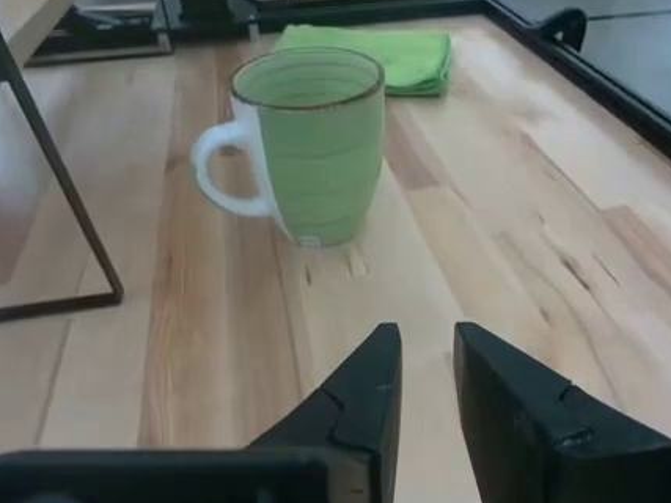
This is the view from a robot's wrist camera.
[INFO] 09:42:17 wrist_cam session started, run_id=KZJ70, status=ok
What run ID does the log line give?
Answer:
The run ID in the log line is KZJ70.
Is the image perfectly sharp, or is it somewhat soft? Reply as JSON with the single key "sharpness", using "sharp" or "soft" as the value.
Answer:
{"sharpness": "soft"}
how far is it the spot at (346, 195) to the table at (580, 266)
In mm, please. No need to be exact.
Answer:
roughly 155 millimeters
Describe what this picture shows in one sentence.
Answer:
A green and white mug stands on a wooden tabletop in front of a folded green cloth, with the dark jaws of a gripper in the foreground.
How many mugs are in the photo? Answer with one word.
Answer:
One
